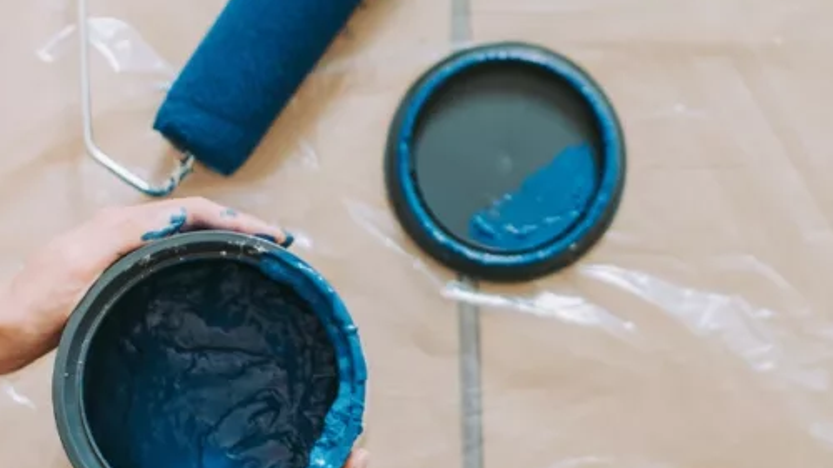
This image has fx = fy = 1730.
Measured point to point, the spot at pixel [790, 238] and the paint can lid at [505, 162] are 16.8 cm apart.
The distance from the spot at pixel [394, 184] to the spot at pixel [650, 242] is 14.9 cm.
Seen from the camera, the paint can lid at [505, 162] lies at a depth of 98.5 cm.
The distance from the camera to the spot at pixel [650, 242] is 98.4 cm.
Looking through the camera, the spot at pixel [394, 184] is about 97.1 cm away.
